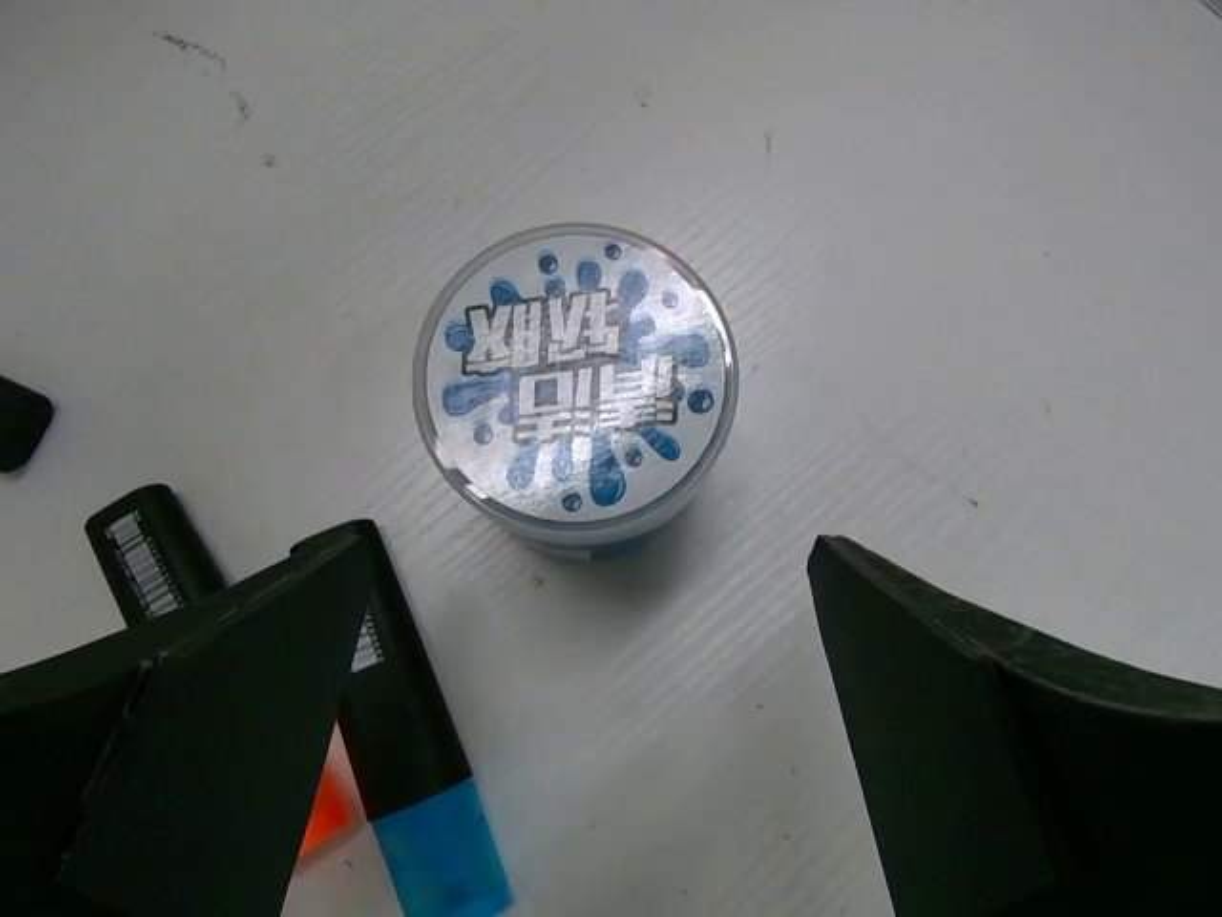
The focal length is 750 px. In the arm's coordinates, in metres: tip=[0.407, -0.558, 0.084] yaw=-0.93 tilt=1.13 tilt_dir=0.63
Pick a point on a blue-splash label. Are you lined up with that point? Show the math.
Blue-splash label: pixel (579, 367)
Going straight down, the gripper lands at: (586, 550)
Offset right in the picture ≈ -0.001 m
Offset up in the picture ≈ 0.033 m
Picture right, in the arm's axes = (cos(yaw), sin(yaw)) = (cos(-0.93), sin(-0.93)) = (0.598, -0.802)
Picture up, in the arm's axes = (-sin(yaw), cos(yaw)) = (0.802, 0.598)
Move = offset right × picture right + offset up × picture up = -0.001 × (0.598, -0.802) + 0.033 × (0.802, 0.598) = (0.026, 0.021) m
Goal = tip + move = (0.407, -0.558) + (0.026, 0.021) = (0.433, -0.537) m
Length of the move = √(0.026² + 0.021²) = 0.033 m
Lined up (within 0.02 m)? 0.033 ≥ 0.02, so no
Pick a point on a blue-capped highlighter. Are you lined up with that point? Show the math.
Blue-capped highlighter: pixel (401, 736)
Going straight down, the gripper lands at: (586, 550)
Offset right in the picture ≈ -0.047 m
Offset up in the picture ≈ -0.040 m
Picture right, in the arm's axes = (cos(yaw), sin(yaw)) = (cos(-0.93), sin(-0.93)) = (0.598, -0.802)
Picture up, in the arm's axes = (-sin(yaw), cos(yaw)) = (0.802, 0.598)
Move = offset right × picture right + offset up × picture up = -0.047 × (0.598, -0.802) + (-0.040) × (0.802, 0.598) = (-0.060, 0.014) m
Goal = tip + move = (0.407, -0.558) + (-0.060, 0.014) = (0.347, -0.544) m
Length of the move = √((-0.060)² + 0.014²) = 0.062 m
Lined up (within 0.02 m)? 0.062 ≥ 0.02, so no
